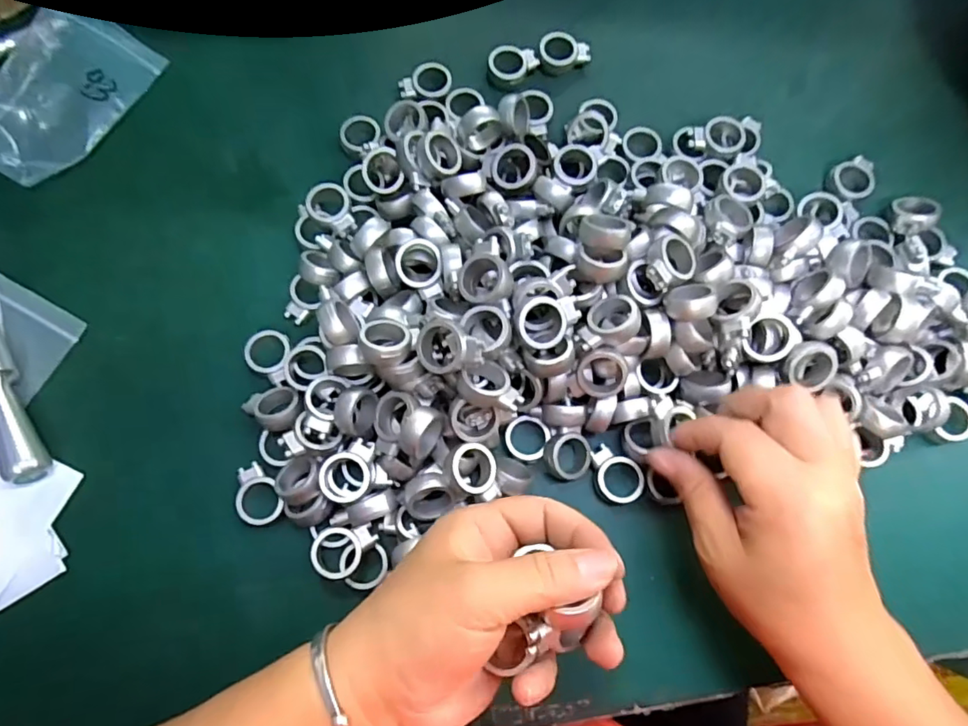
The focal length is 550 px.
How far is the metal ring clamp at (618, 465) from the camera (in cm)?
30.7
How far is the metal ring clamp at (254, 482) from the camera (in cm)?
29.6
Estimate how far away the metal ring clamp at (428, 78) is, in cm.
36.2
